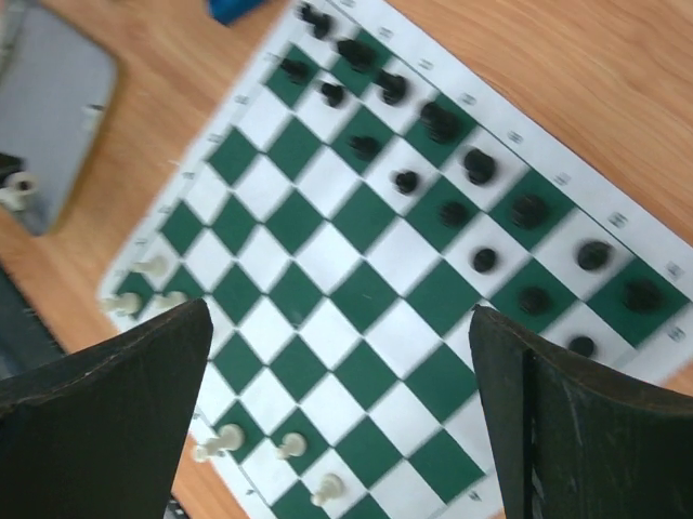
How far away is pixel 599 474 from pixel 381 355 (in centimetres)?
23.9

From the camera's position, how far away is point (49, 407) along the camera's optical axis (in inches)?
2.89

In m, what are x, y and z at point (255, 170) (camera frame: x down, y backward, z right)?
(-0.066, -0.345, -0.067)

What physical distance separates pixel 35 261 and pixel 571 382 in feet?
1.667

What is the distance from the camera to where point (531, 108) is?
0.266m

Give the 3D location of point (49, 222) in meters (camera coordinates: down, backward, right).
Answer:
(-0.035, -0.438, -0.278)

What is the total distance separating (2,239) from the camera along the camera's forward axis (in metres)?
0.478

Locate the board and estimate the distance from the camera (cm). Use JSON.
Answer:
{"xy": [335, 266], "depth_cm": 31.8}

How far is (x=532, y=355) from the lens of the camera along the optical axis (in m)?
0.095

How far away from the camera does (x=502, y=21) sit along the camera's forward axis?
0.273 metres

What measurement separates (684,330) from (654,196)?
0.072 metres

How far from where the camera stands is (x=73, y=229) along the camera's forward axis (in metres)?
0.432

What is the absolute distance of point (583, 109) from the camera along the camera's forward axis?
255 mm

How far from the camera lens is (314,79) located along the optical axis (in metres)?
0.324

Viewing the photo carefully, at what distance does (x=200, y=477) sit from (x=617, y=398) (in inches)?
14.62

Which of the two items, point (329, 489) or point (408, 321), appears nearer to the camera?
point (408, 321)

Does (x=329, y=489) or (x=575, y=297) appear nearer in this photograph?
(x=575, y=297)

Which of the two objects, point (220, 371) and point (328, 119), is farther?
point (220, 371)
